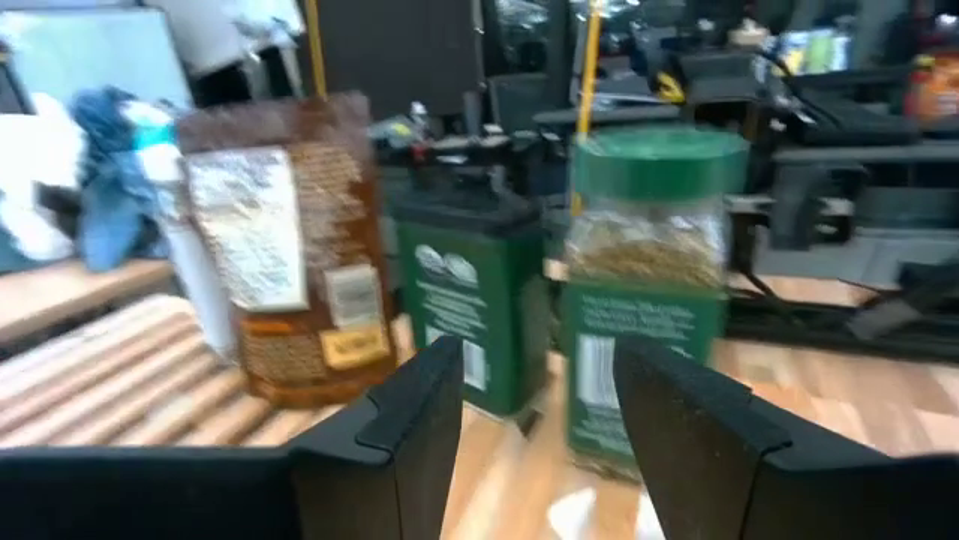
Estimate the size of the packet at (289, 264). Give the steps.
Physical size ≈ 12.5 cm
Edges: (270, 102), (306, 406)
Size in the image = √((306 - 270)² + (406 - 102)²) = 306 px
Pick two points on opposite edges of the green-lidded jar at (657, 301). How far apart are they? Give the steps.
Physical size ≈ 4.3 cm
Edges: (565, 288), (724, 311)
Size in the image = √((724 - 565)² + (311 - 288)²) = 161 px
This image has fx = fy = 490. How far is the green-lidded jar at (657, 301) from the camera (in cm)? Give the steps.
Depth = focal length × physical size / size in the image = 490 × 4.3 / 161 = 13.1 cm
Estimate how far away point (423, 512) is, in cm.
7.2
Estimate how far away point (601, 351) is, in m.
0.143
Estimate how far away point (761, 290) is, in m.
0.560
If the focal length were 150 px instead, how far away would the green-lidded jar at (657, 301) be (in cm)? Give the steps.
Depth = focal length × physical size / size in the image = 150 × 4.3 / 161 = 4.0 cm
